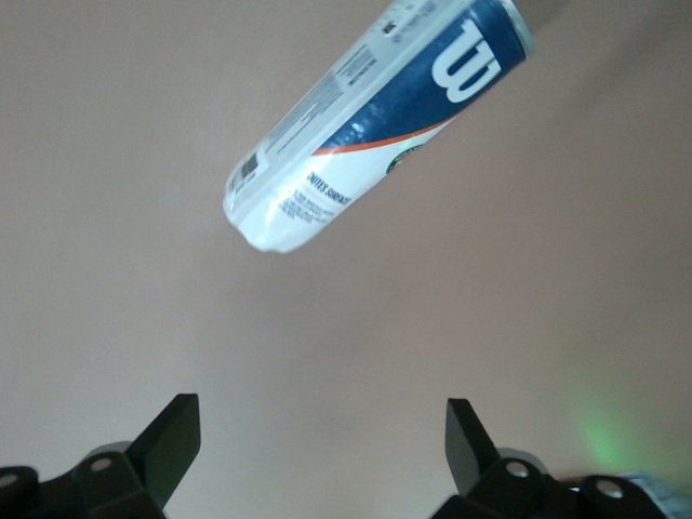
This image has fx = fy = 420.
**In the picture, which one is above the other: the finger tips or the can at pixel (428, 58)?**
the can at pixel (428, 58)

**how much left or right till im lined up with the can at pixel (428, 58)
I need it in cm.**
right 5.2 centimeters

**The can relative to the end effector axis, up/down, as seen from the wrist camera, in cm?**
up 16.4 centimeters

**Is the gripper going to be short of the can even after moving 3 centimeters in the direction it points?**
yes

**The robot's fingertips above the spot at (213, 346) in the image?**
no

